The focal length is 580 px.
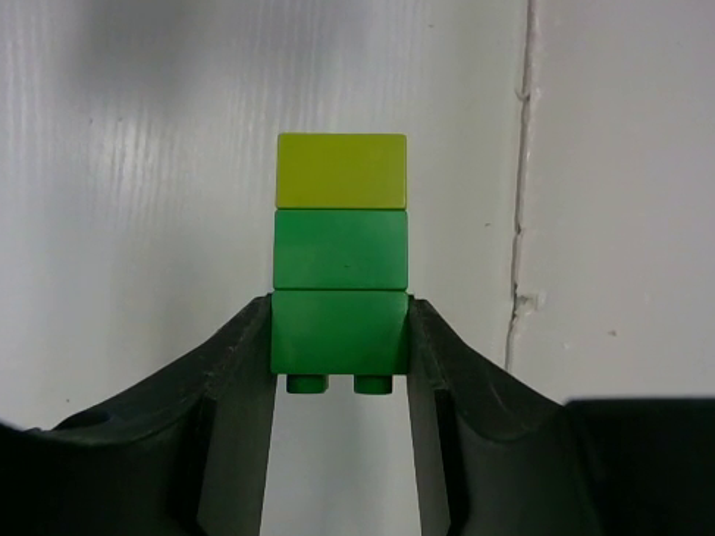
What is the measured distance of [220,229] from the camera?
9.67 inches

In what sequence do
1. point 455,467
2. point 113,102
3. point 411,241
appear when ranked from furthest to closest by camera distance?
point 411,241 → point 113,102 → point 455,467

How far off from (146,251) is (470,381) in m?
0.183

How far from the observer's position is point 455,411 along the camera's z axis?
0.078 meters

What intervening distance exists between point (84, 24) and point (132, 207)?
0.075 meters

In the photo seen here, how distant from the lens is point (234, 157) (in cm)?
24.4

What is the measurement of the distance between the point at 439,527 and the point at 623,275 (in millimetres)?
245

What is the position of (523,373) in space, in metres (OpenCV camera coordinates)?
(0.082, 0.052, 0.285)

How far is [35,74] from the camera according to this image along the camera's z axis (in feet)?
0.728

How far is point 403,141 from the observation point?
0.459 feet

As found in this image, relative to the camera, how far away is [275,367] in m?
0.133

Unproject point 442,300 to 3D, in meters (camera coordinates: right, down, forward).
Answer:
(0.041, 0.015, 0.275)

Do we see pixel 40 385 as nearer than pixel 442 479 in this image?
No

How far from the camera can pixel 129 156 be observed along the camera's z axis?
234mm

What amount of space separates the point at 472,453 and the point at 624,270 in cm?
26.4

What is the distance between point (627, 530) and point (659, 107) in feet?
1.015

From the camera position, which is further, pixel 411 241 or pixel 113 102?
pixel 411 241

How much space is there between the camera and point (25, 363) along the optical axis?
9.11 inches

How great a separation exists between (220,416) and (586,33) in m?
0.269

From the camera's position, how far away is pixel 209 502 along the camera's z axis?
0.083 meters

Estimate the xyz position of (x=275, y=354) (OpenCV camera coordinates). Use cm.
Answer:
(-1.9, 2.0, 13.3)

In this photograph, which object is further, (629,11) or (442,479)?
(629,11)

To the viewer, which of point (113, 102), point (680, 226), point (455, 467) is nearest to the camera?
point (455, 467)
